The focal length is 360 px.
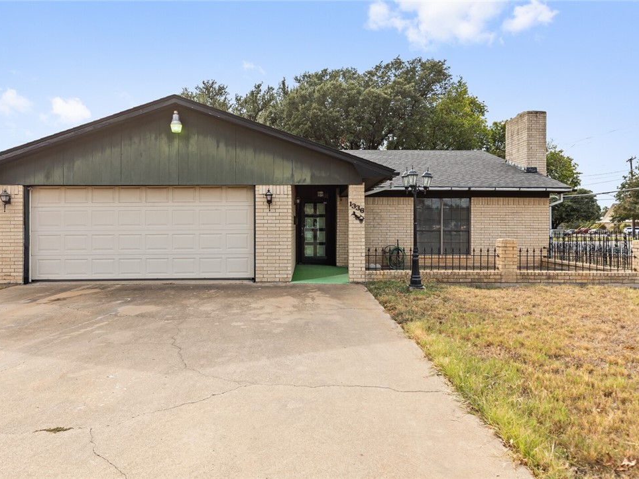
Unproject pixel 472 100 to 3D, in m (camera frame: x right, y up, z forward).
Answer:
(15.63, 14.31, 37.81)

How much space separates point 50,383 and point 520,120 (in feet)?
51.3

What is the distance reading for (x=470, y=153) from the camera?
16.4 m

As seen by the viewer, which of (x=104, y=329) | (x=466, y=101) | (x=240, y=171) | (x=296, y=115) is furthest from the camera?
(x=466, y=101)

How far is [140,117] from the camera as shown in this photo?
870 centimetres

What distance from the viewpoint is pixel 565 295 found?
789 cm

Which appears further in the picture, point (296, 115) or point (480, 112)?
point (480, 112)

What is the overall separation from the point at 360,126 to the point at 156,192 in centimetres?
2324

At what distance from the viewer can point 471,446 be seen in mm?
2441

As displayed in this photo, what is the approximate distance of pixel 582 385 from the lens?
332 cm

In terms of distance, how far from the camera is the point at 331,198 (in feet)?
41.4

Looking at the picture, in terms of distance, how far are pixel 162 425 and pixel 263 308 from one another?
3.83m

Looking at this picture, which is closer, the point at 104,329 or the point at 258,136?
the point at 104,329

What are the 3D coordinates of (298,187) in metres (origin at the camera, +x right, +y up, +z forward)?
(-0.72, 1.76, 12.09)

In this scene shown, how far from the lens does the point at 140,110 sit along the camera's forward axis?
8.40m

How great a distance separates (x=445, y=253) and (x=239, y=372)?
10180 mm

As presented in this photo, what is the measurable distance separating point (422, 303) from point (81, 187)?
8710 mm

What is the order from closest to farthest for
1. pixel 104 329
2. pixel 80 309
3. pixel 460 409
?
pixel 460 409 → pixel 104 329 → pixel 80 309

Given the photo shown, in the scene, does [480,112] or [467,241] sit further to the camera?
[480,112]

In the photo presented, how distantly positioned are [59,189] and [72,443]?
8691mm

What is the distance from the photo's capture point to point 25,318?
564 cm

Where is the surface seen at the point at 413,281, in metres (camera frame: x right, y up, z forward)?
(2.12, -0.96, 8.32)

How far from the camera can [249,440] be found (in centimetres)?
244
